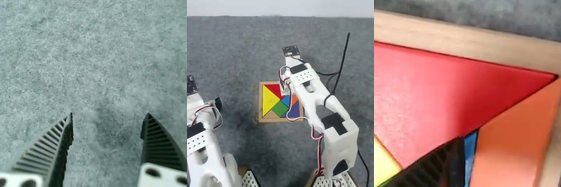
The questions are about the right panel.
Depth to the surface at <378, 22>, please. (in cm) -> 11.9 centimetres
Can you measure the tray at <426, 31> to the red triangle at <412, 97>? (in cm) -> 2.5 centimetres
Give the 3D distance separating the surface at <466, 86> and the surface at <387, 94>. (in cm) -> 3.0 centimetres
distance the surface at <555, 162> and the surface at <383, 1>
(in cm) -> 8.9 centimetres
